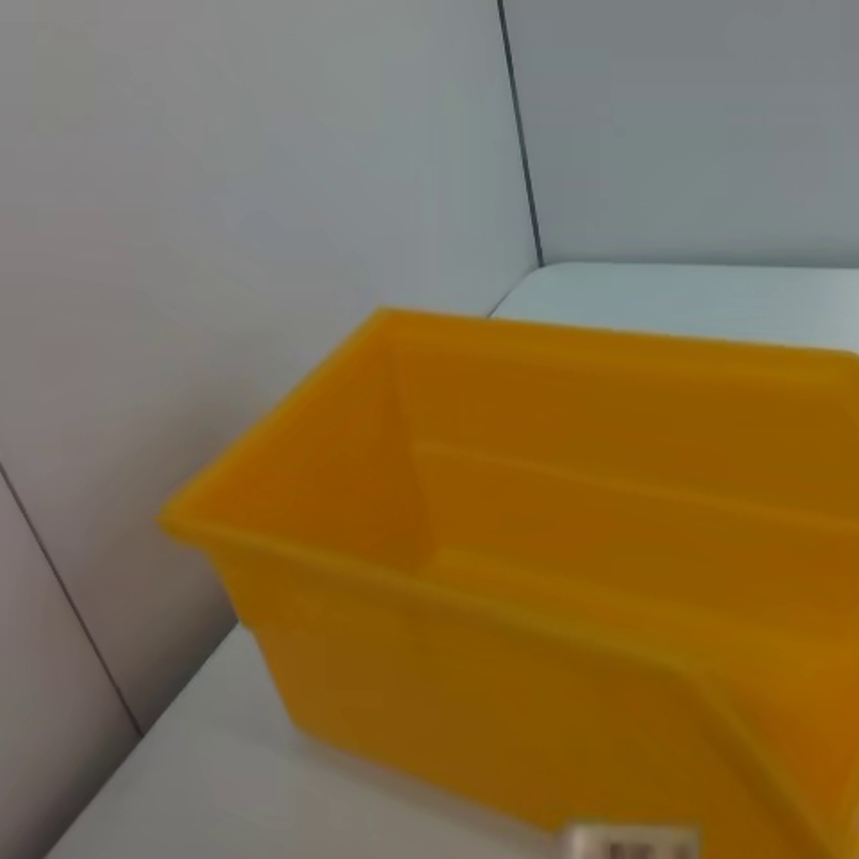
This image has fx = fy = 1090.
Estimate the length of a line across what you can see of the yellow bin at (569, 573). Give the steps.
Actual size ≈ 16.8 cm
Opposite edges: (533, 822), (579, 330)
Apparent size = √((579 - 533)² + (822 - 330)²) = 494 px
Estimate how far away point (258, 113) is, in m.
0.477
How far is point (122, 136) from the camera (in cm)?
41.7
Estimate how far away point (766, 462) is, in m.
0.370
